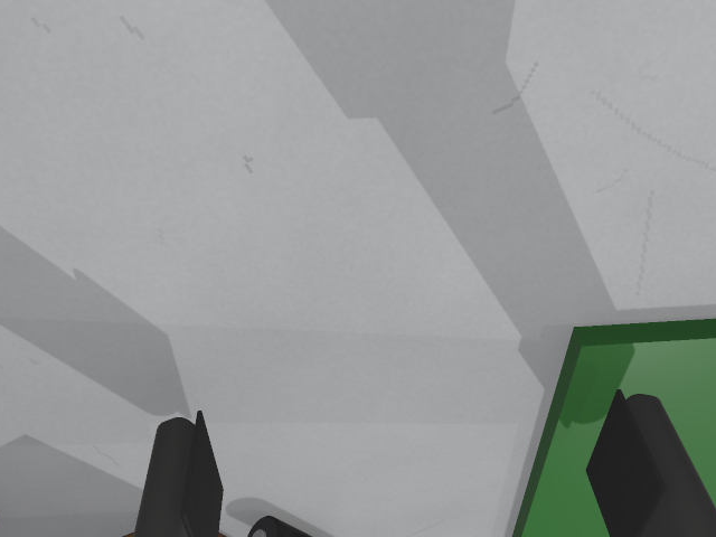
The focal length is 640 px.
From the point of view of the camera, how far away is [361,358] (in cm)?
10.9

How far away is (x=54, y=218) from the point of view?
0.086 metres

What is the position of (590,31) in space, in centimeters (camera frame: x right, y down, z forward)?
(2.6, -2.7, 7.3)

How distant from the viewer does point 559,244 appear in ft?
0.309

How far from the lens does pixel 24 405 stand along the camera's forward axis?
112 millimetres

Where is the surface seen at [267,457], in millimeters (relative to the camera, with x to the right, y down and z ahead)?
(-18, 38, 128)

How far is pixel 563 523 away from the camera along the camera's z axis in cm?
14.5

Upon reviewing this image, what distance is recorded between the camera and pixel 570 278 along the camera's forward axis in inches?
3.89

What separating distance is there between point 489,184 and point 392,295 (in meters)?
0.024

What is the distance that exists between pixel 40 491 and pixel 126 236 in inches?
2.93

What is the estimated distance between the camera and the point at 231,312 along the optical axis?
0.100 m

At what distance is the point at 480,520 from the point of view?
0.496 feet

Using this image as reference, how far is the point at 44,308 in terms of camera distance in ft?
0.317

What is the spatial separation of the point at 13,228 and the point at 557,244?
0.076 meters

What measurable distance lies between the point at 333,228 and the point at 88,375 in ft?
0.169

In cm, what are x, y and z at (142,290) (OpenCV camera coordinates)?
(-3.2, 0.3, 9.5)
